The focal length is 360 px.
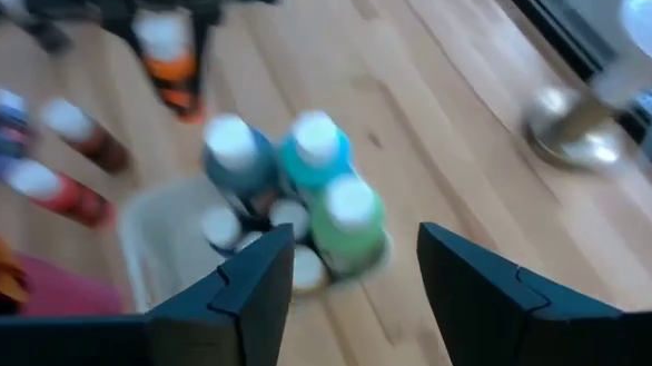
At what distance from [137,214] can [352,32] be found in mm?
341

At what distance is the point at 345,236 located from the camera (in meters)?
0.225

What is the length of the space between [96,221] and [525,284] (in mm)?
401

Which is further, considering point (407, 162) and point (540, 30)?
point (540, 30)

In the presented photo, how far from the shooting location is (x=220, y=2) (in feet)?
0.970

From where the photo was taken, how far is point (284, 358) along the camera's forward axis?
329mm

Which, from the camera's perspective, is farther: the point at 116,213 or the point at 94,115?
the point at 94,115

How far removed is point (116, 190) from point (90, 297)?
0.133 metres

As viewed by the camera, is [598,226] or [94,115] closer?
[598,226]

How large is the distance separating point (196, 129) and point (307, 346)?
26.5 cm

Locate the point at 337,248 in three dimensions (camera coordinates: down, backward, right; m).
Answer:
(0.041, -0.228, 0.007)

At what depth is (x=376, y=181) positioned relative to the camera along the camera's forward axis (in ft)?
1.294

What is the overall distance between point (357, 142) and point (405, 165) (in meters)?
0.059

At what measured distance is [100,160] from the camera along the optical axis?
14.35 inches

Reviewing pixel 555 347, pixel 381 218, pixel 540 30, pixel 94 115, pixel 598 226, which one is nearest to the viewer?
pixel 555 347

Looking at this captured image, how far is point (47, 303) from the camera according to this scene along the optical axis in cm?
24.1

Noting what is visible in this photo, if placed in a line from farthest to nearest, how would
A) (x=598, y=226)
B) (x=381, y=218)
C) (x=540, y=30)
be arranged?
1. (x=540, y=30)
2. (x=598, y=226)
3. (x=381, y=218)

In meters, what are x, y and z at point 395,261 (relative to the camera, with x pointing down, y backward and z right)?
(0.079, -0.362, 0.069)

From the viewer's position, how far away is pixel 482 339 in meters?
0.073

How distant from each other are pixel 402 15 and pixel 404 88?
0.121 meters

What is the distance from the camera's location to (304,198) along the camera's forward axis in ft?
0.892

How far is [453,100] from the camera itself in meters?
0.434

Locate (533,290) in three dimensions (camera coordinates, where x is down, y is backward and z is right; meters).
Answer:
(0.020, -0.066, 0.038)
